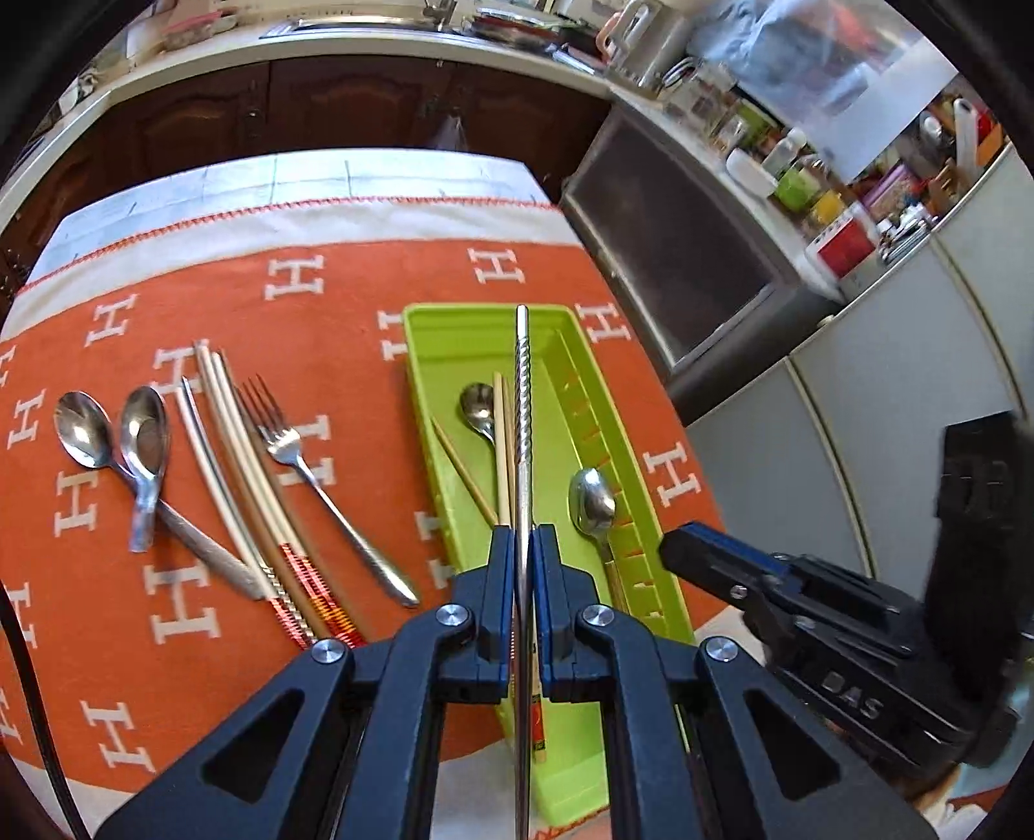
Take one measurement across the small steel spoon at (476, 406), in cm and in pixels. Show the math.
Actual size ≈ 3.2 cm
Edges: (476, 382), (476, 433)
Size in the image = 433 − 382 = 51 px
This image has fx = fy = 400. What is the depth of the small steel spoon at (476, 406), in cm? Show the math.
Distance = focal length × actual size / size in the image = 400 × 3.2 / 51 = 25.1 cm
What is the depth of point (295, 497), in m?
0.197
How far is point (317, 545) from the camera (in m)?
0.192
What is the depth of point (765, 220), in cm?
48.2
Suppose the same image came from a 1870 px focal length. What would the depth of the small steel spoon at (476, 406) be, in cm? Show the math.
Distance = focal length × actual size / size in the image = 1870 × 3.2 / 51 = 117.3 cm
